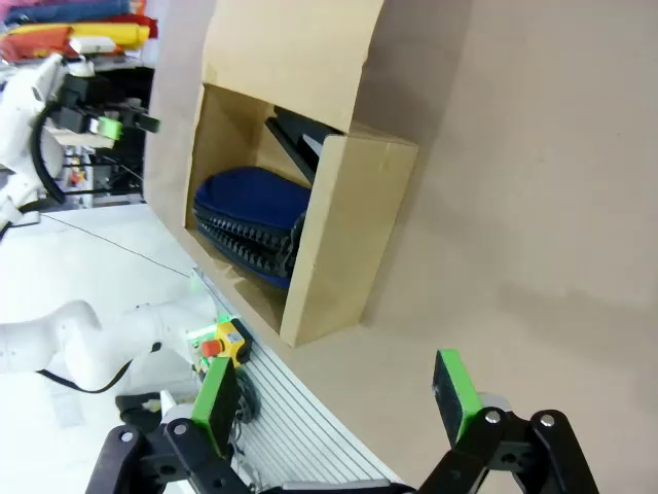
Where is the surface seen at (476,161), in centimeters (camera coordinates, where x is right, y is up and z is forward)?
(10.7, 6.8, 25.3)

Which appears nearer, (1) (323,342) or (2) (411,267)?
(2) (411,267)

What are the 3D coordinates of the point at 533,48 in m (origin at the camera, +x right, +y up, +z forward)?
(0.140, 0.141, 0.203)

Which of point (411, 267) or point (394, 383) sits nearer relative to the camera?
point (411, 267)

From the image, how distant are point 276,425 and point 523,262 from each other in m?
0.712

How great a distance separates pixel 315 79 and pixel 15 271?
1.848 metres

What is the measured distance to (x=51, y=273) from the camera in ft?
4.788

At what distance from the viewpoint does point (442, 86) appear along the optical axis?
26.1 cm

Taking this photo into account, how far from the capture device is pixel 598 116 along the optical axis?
181 millimetres

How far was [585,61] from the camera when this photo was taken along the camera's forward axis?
0.585ft

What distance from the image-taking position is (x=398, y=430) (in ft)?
1.115

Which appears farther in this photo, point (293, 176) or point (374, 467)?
point (374, 467)

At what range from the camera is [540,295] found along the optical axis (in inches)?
9.06

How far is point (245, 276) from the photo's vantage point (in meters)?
0.384

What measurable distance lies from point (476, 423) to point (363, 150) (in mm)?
193

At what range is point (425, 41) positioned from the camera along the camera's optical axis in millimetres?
263

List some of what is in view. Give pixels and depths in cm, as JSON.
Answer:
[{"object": "dark slim bar", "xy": [300, 147], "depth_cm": 35.7}]

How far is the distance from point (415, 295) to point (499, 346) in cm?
8.3
